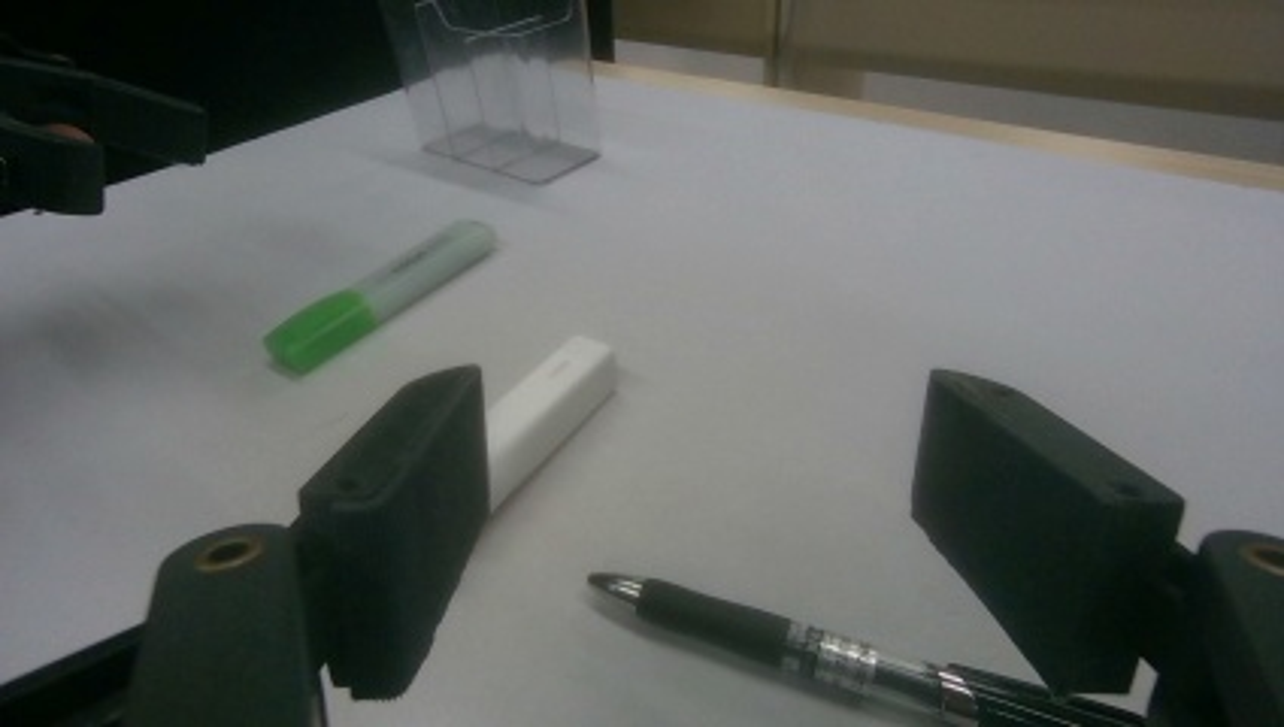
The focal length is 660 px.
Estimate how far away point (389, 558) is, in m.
0.066
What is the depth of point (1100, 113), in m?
1.444
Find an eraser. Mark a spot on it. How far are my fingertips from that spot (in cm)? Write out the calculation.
Where the fingertips would meet: at (692, 402), depth ≈ 11.2 cm
Eraser: at (549, 413), depth ≈ 21.4 cm
Ahead = object depth - fingertip depth = 21.4 - 11.2 = 10.2 cm
Right of the fingertips ≈ -3.8 cm
Down from the fingertips ≈ 1.0 cm
Distance = √(ahead² + right² + down²) = √(10.2² + (-3.8)² + 1.0²) = 10.9 cm
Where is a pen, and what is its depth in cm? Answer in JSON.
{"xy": [788, 637], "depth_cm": 16.0}
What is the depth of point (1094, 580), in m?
0.067
